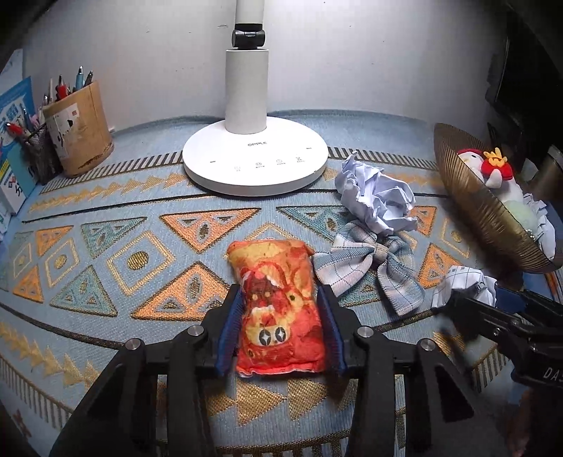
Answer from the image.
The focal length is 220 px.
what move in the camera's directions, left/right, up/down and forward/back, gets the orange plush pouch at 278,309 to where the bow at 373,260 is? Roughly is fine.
right 6 centimetres / up 2 centimetres / forward 4 centimetres

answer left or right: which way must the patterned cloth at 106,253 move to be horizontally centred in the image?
right

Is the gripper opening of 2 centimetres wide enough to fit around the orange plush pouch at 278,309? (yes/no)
no

